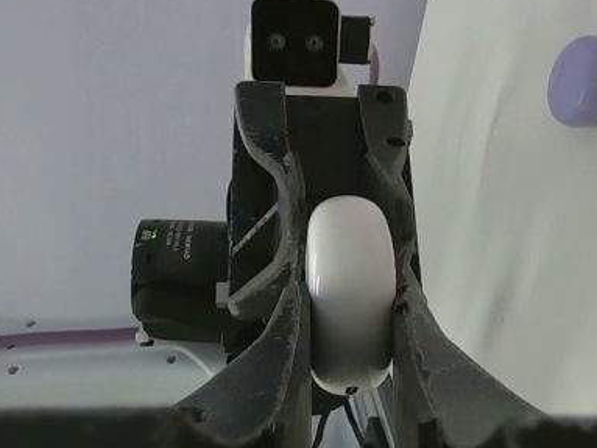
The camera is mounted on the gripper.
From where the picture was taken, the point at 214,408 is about 8 cm away.
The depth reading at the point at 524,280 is 38 cm.
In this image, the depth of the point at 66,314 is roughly 83 cm.
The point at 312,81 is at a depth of 29 cm.
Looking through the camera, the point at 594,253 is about 31 cm away.
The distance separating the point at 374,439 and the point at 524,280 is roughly 32 cm.
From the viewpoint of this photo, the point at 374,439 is 63 cm away.
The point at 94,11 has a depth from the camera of 69 cm.
